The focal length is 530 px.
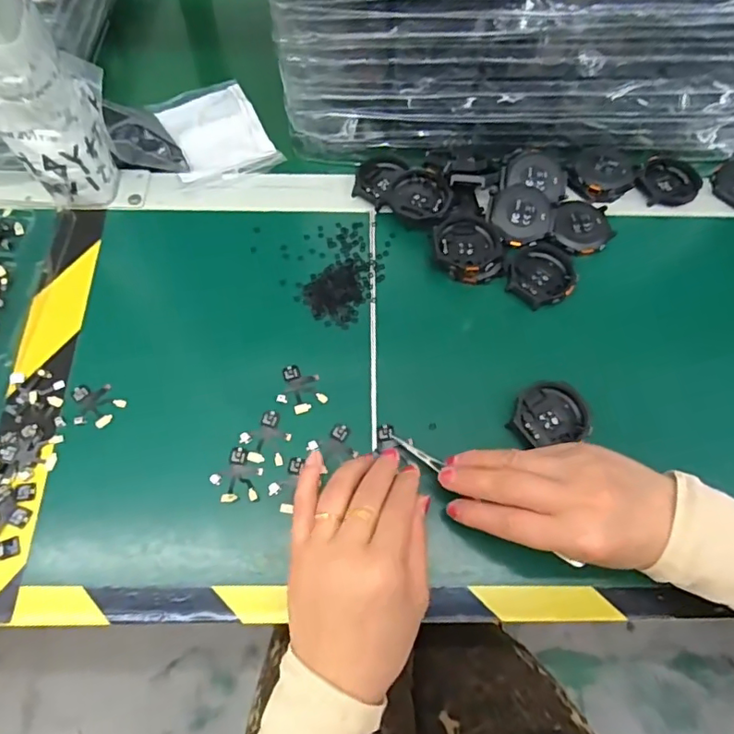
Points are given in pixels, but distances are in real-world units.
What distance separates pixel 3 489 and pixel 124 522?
8.0cm

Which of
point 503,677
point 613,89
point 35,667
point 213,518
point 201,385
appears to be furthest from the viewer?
point 35,667

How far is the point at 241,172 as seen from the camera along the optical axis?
44.4cm

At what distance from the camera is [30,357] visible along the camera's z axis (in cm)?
37.7

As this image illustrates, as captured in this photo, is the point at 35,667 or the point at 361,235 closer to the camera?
the point at 361,235

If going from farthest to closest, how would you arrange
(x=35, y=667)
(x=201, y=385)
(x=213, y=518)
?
(x=35, y=667) > (x=201, y=385) > (x=213, y=518)

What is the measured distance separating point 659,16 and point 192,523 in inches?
18.13

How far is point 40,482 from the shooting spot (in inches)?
13.50

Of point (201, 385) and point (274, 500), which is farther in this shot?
point (201, 385)

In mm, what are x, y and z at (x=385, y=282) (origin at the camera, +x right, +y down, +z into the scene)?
(14, -64, 407)

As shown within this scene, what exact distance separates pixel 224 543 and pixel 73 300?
216mm

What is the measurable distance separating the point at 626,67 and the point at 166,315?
0.394 m

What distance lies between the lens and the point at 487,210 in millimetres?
426

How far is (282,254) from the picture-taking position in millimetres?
419

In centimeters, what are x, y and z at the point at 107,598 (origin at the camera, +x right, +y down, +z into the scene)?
(-15.2, 13.5, 31.4)

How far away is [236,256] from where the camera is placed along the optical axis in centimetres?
41.9

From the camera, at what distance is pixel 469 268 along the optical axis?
0.395 metres

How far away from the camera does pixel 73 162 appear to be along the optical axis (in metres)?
0.387

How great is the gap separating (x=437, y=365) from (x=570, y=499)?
14.0cm

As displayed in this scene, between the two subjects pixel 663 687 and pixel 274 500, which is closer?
pixel 274 500

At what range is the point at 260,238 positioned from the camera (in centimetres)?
42.5

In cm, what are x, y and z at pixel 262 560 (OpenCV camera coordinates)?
(-6.3, 11.8, 32.5)

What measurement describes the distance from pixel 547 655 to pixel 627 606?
78.6 centimetres
